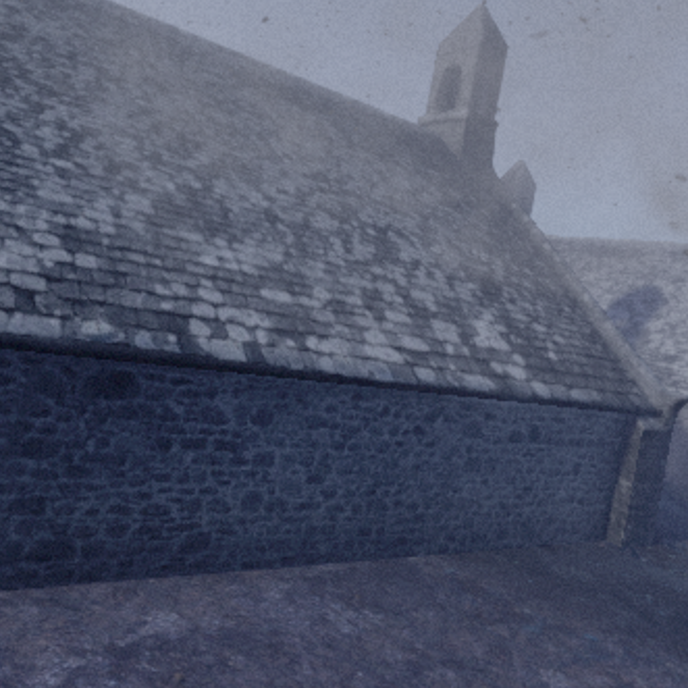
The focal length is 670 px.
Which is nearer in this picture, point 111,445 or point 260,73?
point 111,445

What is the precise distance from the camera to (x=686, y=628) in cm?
1146

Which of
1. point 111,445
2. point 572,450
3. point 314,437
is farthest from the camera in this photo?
point 572,450

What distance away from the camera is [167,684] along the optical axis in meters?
6.63

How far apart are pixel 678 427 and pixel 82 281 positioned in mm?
21838

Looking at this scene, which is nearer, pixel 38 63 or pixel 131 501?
pixel 131 501

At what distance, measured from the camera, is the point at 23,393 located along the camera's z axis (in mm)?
7136

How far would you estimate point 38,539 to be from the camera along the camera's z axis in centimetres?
757

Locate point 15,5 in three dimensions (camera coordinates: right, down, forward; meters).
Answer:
(-5.98, -6.17, 10.88)

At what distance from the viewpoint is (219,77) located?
1361cm

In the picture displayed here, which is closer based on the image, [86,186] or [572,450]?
[86,186]

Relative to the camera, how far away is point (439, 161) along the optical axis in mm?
17735

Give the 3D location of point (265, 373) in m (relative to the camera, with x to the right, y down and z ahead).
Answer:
(-1.09, 0.35, 8.93)

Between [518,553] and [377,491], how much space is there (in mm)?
3727

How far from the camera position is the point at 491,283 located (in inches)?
580

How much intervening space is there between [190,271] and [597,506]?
10291 mm

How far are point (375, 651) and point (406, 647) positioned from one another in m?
0.48

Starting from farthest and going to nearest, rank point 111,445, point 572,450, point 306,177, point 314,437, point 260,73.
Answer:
point 260,73 > point 572,450 > point 306,177 > point 314,437 > point 111,445

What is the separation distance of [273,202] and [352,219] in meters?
1.93

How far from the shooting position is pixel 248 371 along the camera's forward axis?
876 cm

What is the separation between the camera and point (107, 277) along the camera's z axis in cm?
809

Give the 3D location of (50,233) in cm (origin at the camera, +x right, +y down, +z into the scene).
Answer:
(-372, -140, 794)

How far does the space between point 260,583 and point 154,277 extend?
4.33 meters
